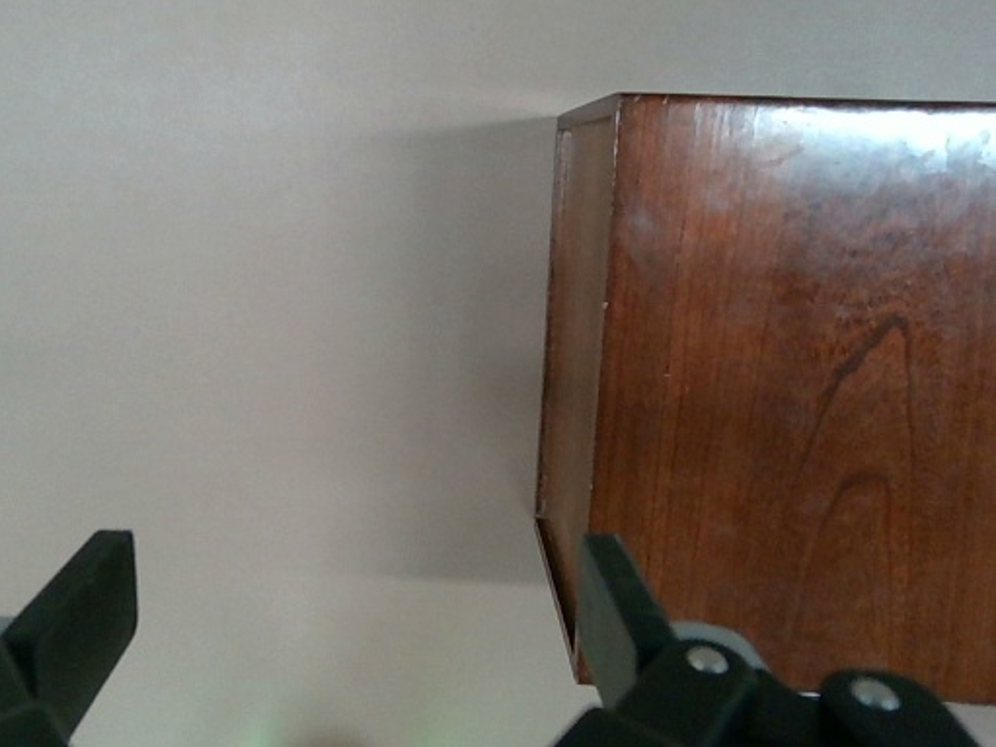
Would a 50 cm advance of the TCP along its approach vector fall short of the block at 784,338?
Nope.
